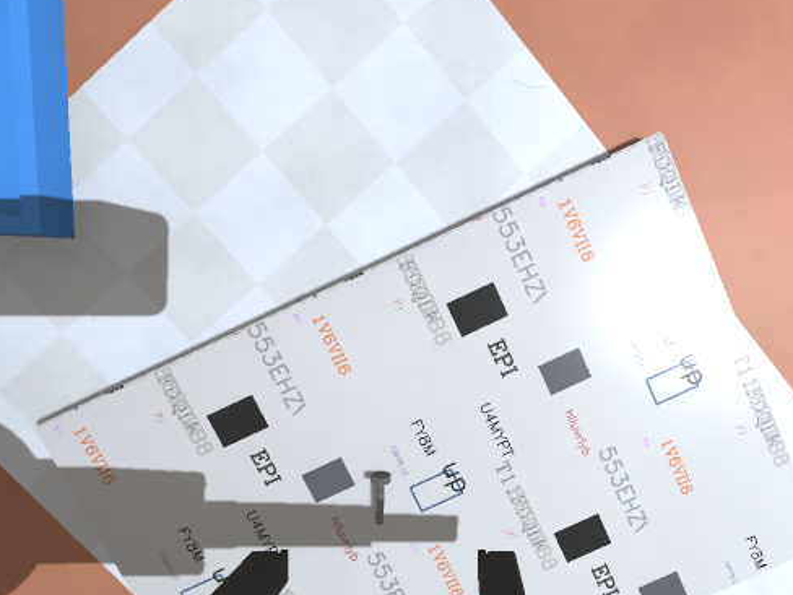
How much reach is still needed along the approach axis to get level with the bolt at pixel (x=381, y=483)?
Around 1.7 centimetres

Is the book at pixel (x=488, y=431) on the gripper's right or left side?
Right

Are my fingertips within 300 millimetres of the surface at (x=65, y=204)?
Yes

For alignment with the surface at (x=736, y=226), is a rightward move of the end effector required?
Yes

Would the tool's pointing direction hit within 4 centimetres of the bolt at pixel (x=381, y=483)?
Yes

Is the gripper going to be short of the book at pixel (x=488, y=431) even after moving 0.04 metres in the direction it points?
No

